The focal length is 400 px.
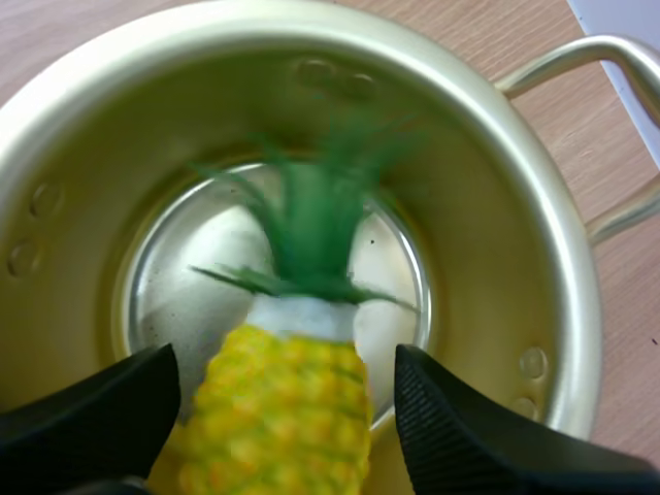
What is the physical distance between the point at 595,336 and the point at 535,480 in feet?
0.18

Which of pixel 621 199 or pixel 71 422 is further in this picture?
pixel 621 199

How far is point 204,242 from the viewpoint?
0.15 m

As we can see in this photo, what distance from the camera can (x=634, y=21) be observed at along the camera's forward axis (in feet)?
0.60

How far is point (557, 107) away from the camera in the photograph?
0.18m

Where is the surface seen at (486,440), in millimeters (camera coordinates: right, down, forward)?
(25, 30, 63)

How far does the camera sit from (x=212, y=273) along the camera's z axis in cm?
14.5

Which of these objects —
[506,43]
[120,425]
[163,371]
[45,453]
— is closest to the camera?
[45,453]

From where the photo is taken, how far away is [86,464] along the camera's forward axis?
0.08m

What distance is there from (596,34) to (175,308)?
220mm

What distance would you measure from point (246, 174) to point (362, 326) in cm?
7.2

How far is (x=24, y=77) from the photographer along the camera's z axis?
0.449 ft

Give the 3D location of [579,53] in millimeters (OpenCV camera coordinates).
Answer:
(113, -91, 181)

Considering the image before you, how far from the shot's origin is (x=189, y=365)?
142 mm

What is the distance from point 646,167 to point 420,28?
4.88 inches

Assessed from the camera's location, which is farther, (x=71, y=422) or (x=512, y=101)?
(x=512, y=101)

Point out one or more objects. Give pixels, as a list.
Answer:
- pineapple (279, 418)

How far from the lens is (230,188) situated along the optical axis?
14.8 centimetres
